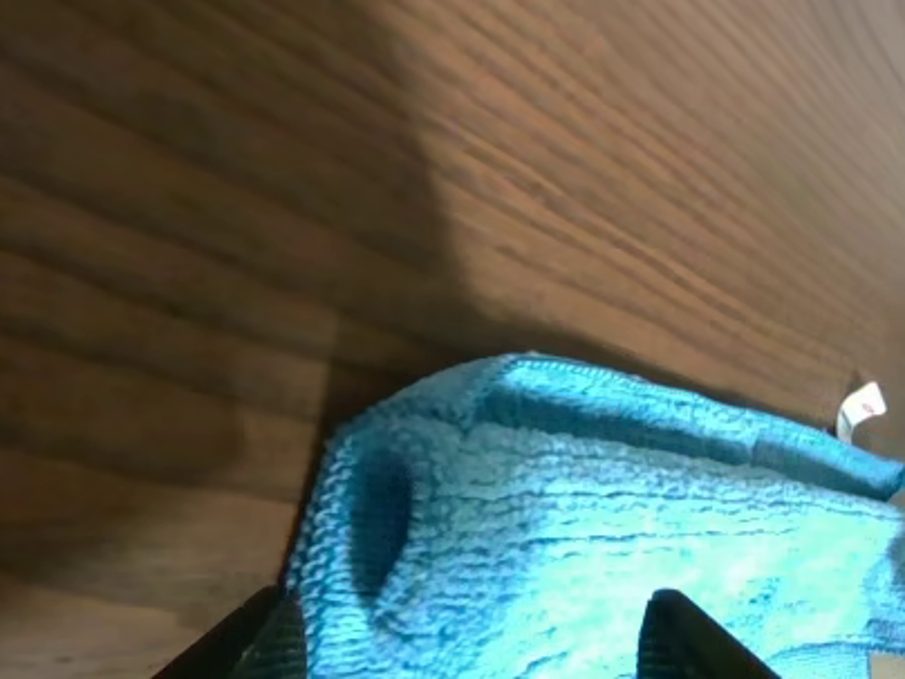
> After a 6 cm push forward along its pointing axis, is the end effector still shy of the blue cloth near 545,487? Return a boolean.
False
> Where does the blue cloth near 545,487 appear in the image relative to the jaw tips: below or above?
In the image, the blue cloth near 545,487 is above the jaw tips.
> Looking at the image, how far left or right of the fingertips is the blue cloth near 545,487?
1.6 cm to the right to line up with the blue cloth near 545,487.
